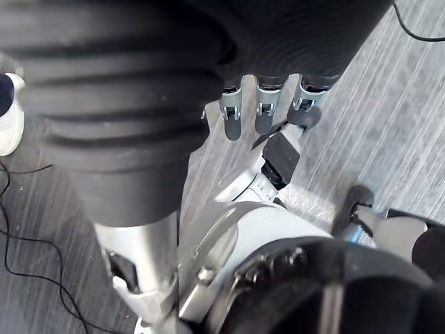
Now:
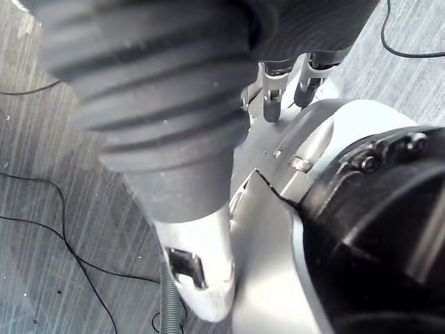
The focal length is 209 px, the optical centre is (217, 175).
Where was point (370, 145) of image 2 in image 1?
moved
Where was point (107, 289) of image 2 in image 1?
out of view
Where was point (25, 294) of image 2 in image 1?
out of view
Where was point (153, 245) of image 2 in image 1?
hidden
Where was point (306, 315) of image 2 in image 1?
out of view
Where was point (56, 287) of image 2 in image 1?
out of view
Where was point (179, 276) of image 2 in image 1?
on the gripper
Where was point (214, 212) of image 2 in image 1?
on the gripper
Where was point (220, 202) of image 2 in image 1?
on the gripper
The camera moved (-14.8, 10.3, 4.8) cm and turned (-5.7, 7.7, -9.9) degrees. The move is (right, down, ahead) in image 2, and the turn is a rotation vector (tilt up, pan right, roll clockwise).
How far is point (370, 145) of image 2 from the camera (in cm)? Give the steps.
In image 1: it moved, so can't triangulate
Depth ≈ 6.7 cm
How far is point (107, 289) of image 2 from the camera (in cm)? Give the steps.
In image 1: out of view, so can't triangulate
Depth ≈ 76.4 cm
